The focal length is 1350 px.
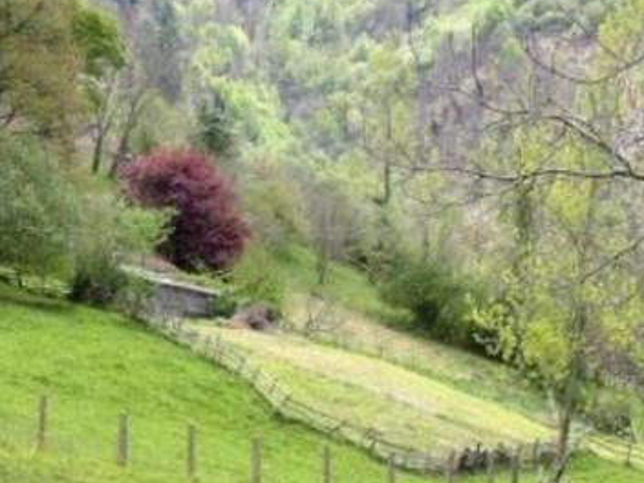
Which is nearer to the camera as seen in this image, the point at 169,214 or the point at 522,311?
the point at 522,311

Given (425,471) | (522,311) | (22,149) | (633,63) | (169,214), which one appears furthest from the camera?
(169,214)

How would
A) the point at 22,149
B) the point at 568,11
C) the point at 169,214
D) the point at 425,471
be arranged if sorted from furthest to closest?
the point at 169,214, the point at 22,149, the point at 425,471, the point at 568,11

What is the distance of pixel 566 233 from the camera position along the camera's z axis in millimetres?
27556

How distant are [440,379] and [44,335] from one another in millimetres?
20036

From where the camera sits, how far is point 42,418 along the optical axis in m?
28.0

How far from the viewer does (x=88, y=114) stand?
177 feet

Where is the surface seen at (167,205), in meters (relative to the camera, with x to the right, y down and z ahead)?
(-7.20, -1.66, 62.99)

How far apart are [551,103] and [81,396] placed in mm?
29537

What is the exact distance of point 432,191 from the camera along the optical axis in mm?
8801

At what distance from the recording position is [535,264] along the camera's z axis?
28.8 metres

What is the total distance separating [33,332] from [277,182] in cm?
3791

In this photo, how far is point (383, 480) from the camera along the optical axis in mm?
34960

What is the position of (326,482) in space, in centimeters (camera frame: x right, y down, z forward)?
(9, 496, 2770)

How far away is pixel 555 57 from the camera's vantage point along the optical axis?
28.6 ft

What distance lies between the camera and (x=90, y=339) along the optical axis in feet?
137

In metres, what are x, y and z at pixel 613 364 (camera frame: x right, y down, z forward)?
(6.58, 2.78, 30.36)

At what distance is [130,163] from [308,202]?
13300 millimetres

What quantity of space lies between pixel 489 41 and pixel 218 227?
54309mm

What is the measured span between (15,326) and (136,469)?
50.9 feet

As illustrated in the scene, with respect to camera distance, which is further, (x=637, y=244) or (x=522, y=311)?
(x=522, y=311)

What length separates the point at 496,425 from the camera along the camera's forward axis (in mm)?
46642

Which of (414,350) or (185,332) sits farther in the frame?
(414,350)
